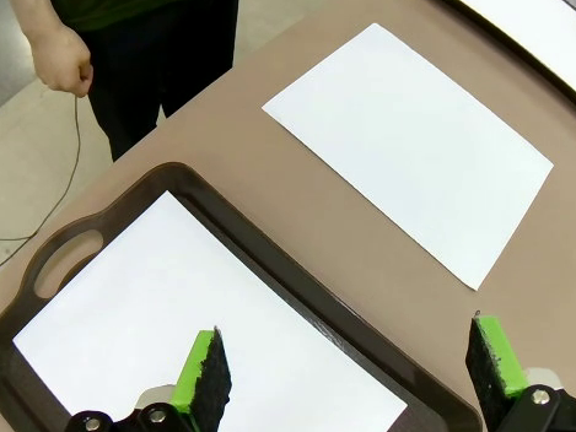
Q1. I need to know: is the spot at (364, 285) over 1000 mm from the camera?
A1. no

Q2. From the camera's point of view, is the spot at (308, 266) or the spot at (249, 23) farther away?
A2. The spot at (249, 23) lies farther out.

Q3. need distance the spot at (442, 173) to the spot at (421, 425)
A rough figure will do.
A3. Straight line: 264 mm.

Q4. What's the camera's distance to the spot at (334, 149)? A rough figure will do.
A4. About 459 mm.

